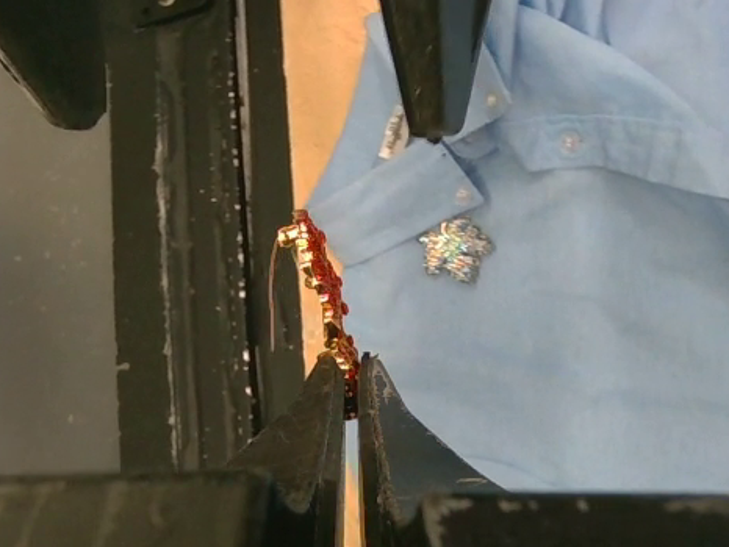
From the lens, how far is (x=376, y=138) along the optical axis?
39.0 centimetres

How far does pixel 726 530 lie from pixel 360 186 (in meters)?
0.335

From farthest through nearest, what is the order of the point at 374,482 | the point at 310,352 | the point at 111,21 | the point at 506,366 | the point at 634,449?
the point at 111,21 > the point at 310,352 > the point at 506,366 > the point at 634,449 > the point at 374,482

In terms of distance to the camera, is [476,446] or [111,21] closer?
[476,446]

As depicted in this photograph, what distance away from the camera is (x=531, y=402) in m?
0.340

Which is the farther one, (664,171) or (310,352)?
(310,352)

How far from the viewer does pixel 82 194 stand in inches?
18.75

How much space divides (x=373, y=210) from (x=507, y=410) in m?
0.138

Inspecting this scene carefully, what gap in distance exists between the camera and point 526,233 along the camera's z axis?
1.140 feet

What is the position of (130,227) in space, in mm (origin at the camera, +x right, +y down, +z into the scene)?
(-174, -34, 457)

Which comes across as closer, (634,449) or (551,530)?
(551,530)

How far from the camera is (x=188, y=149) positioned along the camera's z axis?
445 millimetres

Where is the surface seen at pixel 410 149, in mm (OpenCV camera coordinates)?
(25, -68, 342)

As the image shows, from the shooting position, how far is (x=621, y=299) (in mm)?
326

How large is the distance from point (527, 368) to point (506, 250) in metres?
0.067

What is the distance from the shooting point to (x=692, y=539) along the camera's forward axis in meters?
0.031

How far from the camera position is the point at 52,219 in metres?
0.485

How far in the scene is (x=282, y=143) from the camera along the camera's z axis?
1.387 ft

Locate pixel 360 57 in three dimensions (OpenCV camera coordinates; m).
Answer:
(-0.003, -0.141, 0.405)

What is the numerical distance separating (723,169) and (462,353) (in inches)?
6.36

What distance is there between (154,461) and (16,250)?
0.214 m

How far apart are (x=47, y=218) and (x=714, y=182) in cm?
46.0

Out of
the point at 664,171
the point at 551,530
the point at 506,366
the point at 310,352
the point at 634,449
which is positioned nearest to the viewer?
the point at 551,530
